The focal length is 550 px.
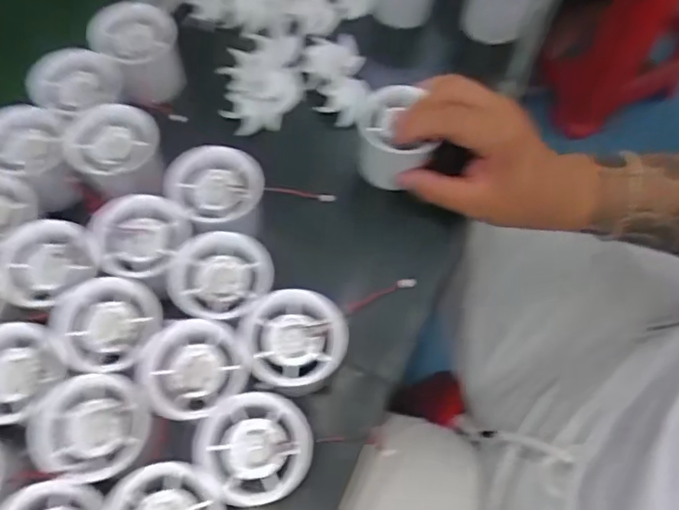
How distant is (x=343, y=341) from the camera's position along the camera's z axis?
32.3cm

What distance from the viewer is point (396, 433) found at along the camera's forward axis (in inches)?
19.93

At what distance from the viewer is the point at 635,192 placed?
0.397m

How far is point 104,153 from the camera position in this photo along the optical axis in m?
0.368

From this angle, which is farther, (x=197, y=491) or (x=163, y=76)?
(x=163, y=76)

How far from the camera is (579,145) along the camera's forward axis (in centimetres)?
140.6

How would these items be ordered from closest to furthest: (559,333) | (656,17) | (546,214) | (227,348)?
(227,348) → (546,214) → (559,333) → (656,17)

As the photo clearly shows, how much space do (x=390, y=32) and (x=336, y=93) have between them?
0.087 metres

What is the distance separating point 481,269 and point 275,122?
288mm

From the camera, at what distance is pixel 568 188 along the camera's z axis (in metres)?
0.391

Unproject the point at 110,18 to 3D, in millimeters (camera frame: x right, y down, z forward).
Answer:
(-173, -178, 411)

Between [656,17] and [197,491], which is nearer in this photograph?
[197,491]

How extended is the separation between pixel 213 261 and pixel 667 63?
4.330ft

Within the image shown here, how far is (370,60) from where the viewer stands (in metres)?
0.463

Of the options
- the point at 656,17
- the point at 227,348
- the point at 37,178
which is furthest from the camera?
the point at 656,17

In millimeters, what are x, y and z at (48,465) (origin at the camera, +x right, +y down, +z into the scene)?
(-157, 113, 285)

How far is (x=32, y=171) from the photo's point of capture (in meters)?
0.356

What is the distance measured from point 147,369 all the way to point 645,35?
1.230 metres

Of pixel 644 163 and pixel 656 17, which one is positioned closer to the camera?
pixel 644 163

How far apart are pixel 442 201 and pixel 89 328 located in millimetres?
246

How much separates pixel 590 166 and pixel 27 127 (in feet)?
1.273

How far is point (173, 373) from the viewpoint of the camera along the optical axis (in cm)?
31.0

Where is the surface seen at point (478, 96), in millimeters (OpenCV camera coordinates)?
(89, -102, 368)
